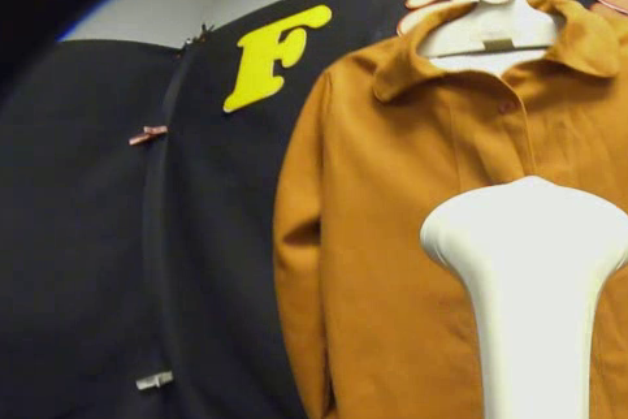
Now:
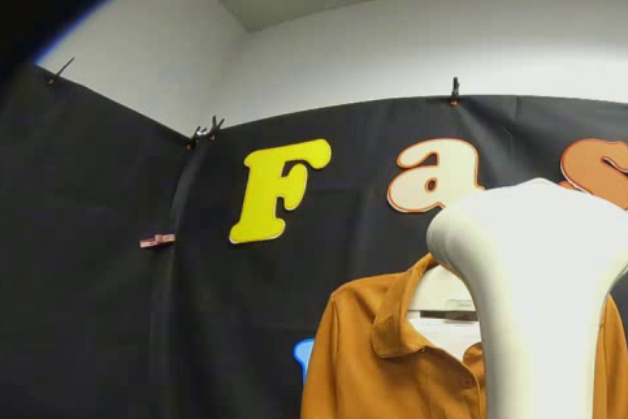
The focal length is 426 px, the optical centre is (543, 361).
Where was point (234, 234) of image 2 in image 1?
[229, 104]
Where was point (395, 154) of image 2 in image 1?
[403, 0]
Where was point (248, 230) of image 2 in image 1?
[244, 96]
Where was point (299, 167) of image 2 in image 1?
[297, 31]
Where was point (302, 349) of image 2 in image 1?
hidden
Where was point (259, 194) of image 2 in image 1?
[254, 63]
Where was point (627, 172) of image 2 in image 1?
out of view
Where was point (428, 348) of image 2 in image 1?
[453, 77]
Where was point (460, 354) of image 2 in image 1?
[500, 80]
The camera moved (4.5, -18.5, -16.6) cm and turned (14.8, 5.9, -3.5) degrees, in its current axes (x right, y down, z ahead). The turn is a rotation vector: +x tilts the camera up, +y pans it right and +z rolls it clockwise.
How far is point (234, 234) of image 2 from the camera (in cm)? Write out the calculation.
Match in image 1: (229, 104)
Lens distortion: too large to triangulate
Depth ≈ 85.5 cm
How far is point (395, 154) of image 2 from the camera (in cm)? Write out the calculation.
Match in image 1: (403, 0)
Lens distortion: too large to triangulate
Depth ≈ 89.9 cm
